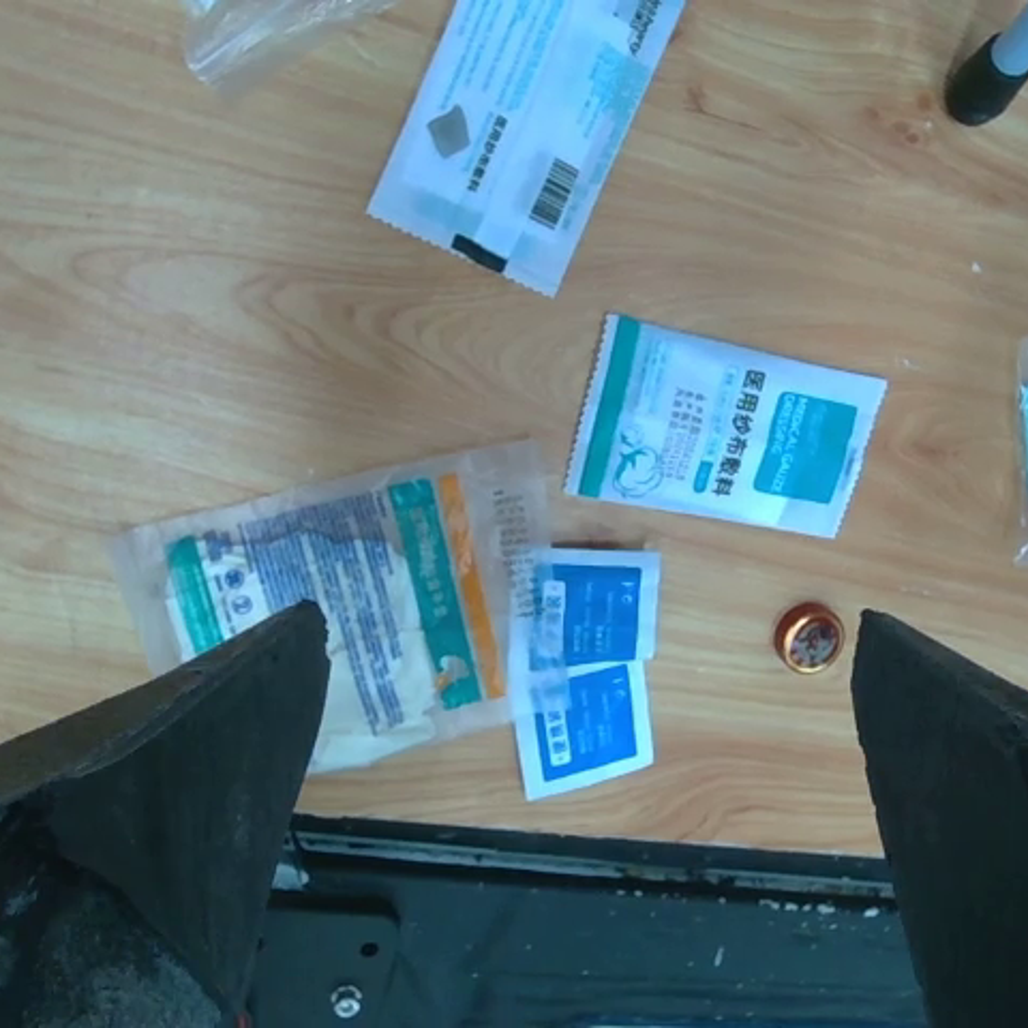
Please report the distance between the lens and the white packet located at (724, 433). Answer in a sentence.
Seen from the camera, the white packet located at (724, 433) lies at a depth of 31.0 cm.

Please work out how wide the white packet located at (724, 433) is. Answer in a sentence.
The real width of the white packet located at (724, 433) is roughly 5.7 cm.

